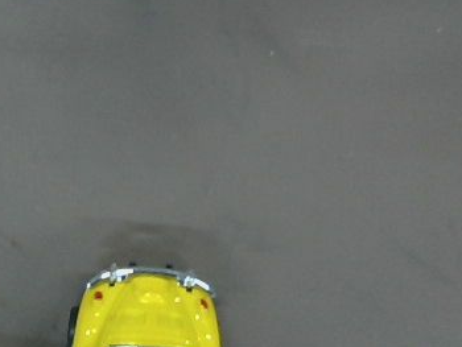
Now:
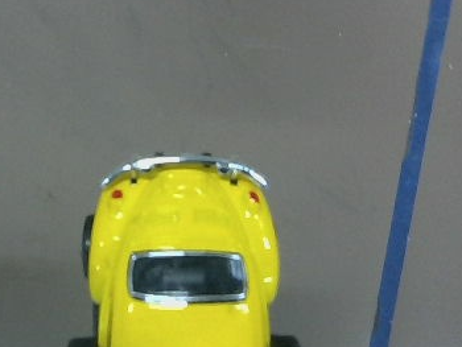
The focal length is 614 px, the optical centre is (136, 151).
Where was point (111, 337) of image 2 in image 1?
moved
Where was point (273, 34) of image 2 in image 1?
[342, 27]
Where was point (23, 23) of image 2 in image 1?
out of view
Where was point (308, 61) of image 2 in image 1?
[390, 67]
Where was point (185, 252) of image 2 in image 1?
moved
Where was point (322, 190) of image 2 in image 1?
[405, 254]
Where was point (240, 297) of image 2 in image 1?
moved
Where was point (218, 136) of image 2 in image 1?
[256, 170]
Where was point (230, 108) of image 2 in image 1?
[275, 131]
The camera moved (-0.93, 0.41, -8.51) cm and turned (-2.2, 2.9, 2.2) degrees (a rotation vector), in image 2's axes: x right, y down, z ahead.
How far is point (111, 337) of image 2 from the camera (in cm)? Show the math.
Match in image 1: it moved, so can't triangulate
Depth by eye ≈ 14.4 cm
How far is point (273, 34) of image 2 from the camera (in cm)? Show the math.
Match in image 1: (342, 27)
Lens distortion: small
Without the rotation = (342, 27) rotated by (2.2, -2.9, -2.2) degrees = (304, -3)
Disparity in y = -3 - 34 = -37 px
Pixels from centre = -3 - 151 = -154 px
Depth = (focal length * move down - pixels from centre * move ahead) / disparity = (614 * 0.41 - (-154) * (-8.51)) / (-37) = (251.74 - 1310.54) / (-37) = -1058.8 / (-37) = 28.6 cm
